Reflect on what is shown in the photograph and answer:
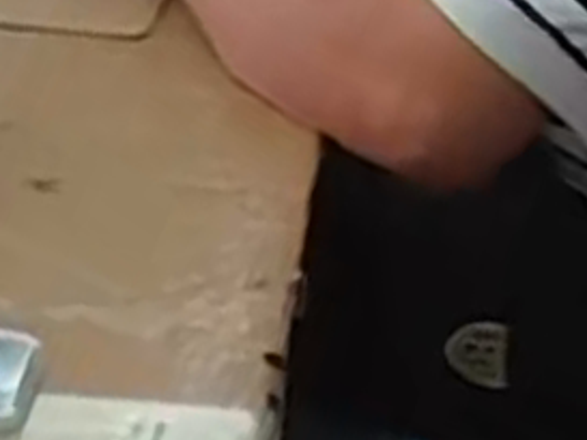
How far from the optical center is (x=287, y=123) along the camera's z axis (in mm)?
696

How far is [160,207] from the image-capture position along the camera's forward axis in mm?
634

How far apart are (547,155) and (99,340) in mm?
326

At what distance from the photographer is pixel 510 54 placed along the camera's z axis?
2.058 ft

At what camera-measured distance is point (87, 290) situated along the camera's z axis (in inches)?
22.77

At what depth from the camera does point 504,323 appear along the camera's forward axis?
0.799 meters

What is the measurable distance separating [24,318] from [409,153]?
0.191 m

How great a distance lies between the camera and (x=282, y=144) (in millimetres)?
681

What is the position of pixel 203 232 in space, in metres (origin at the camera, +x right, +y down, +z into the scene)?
(-0.038, 0.005, 0.621)

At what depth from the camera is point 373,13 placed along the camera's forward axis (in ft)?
2.246

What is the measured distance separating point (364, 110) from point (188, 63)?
11.6cm

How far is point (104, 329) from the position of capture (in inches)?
22.29

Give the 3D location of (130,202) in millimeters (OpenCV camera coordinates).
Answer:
(-70, -8, 633)

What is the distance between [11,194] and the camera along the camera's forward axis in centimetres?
63.9

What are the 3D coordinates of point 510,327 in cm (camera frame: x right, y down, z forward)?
(12.0, 5.9, 79.9)

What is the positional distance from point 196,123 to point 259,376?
19.1 centimetres

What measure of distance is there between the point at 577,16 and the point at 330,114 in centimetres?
13.4
